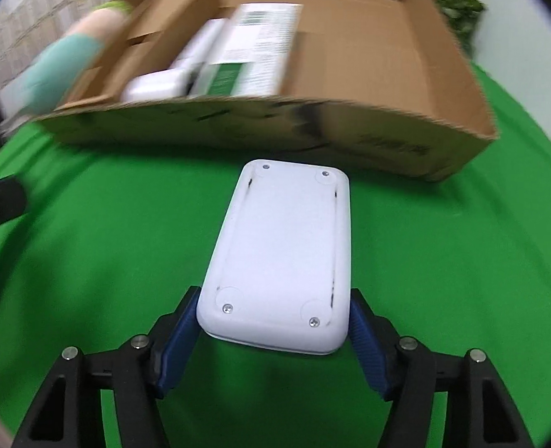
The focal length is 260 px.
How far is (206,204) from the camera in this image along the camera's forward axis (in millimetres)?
163

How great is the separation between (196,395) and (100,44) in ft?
1.083

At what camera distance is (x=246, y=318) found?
0.298 ft

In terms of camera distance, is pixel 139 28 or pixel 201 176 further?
pixel 139 28

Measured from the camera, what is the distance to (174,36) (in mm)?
202

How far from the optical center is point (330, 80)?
0.202 m

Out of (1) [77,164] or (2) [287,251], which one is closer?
(2) [287,251]

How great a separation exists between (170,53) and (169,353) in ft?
0.879

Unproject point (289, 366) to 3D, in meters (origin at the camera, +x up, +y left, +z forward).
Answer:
(-0.067, -0.007, 0.107)

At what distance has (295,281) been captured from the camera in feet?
0.331

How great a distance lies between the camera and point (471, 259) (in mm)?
132

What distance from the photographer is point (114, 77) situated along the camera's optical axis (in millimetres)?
198

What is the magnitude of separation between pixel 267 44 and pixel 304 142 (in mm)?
102

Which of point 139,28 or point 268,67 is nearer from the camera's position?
point 268,67

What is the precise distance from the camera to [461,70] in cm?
13.4

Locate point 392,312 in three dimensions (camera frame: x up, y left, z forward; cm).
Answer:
(-4.6, -6.1, 11.8)

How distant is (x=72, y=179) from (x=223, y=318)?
217 millimetres

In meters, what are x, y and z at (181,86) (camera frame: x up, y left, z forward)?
(0.100, 0.068, 0.159)

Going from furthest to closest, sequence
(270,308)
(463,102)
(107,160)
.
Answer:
(107,160) > (463,102) > (270,308)

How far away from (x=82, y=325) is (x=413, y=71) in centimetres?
34.5

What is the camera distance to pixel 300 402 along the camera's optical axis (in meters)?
0.096

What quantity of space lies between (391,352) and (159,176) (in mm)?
186

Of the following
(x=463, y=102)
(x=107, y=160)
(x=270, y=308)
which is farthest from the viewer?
(x=107, y=160)
